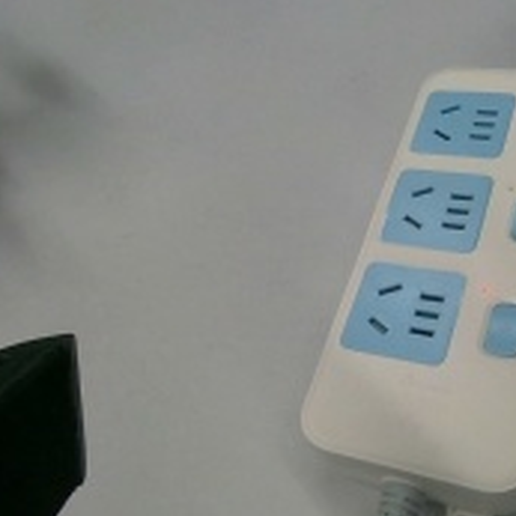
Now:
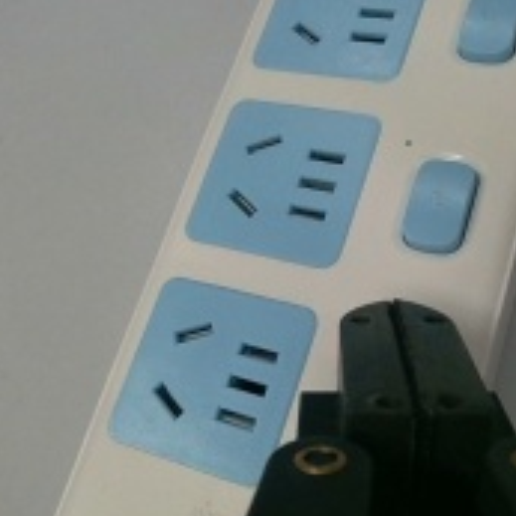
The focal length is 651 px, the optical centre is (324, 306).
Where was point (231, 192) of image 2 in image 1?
[404, 216]
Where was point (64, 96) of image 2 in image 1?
[257, 182]
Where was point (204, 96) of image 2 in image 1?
[357, 180]
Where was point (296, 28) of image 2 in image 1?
[435, 132]
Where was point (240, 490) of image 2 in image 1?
[430, 368]
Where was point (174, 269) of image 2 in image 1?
[373, 258]
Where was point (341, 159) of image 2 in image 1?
[471, 198]
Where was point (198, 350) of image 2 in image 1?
[393, 298]
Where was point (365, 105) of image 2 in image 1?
[482, 171]
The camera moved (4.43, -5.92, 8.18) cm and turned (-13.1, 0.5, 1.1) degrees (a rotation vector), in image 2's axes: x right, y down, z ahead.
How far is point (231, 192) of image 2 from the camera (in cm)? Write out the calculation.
Match in image 1: (404, 216)
Lens distortion: small
Corrected for the turn = (404, 216) rotated by (13.1, -0.5, -1.1) degrees = (400, 55)
Shift in x = 400 - 231 = 169 px
Pixels from centre = 400 - 324 = 76 px
Depth = (focal length * move right - pixels from centre * move ahead) / shift = (651 * 4.43 - 76 * 8.18) / 169 = (2883.93 - 621.68) / 169 = 2262.25 / 169 = 13.4 cm
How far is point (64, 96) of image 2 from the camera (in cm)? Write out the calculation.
Match in image 1: (257, 182)
Lens distortion: small
Corrected for the turn = (257, 182) rotated by (13.1, -0.5, -1.1) degrees = (242, 19)
Shift in x = 242 - 64 = 178 px
Pixels from centre = 242 - 324 = -82 px
Depth = (focal length * move right - pixels from centre * move ahead) / shift = (651 * 4.43 - (-82) * 8.18) / 178 = (2883.93 - (-670.76)) / 178 = 3554.69 / 178 = 20.0 cm
